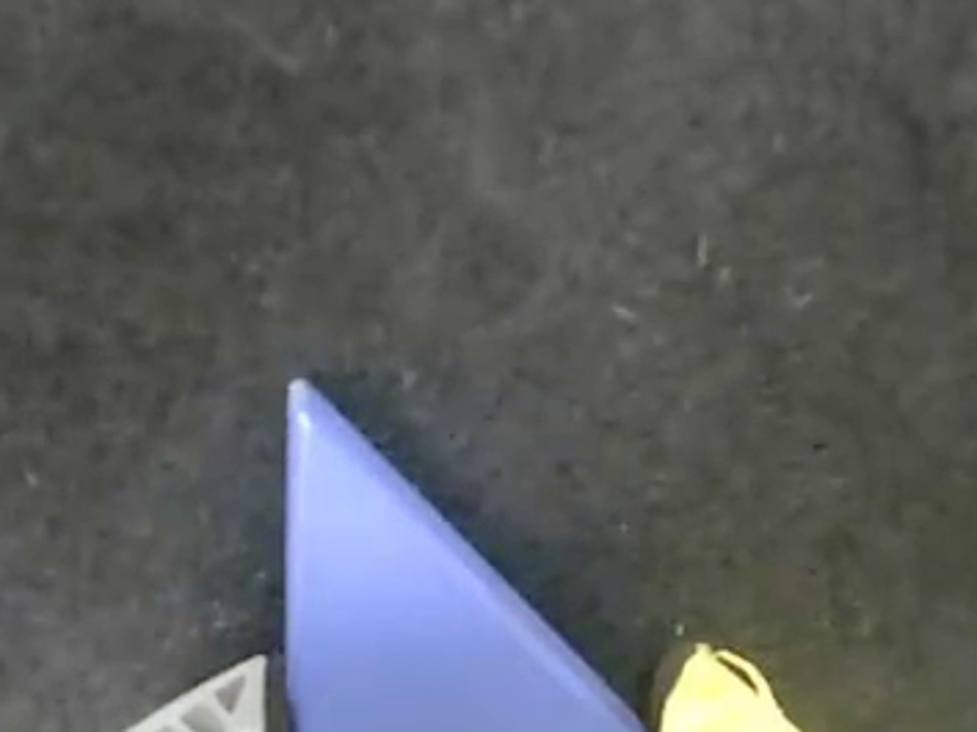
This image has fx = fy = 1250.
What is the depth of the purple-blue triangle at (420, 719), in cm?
11.0
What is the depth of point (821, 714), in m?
0.119
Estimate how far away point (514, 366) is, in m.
0.107
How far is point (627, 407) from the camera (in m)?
0.108
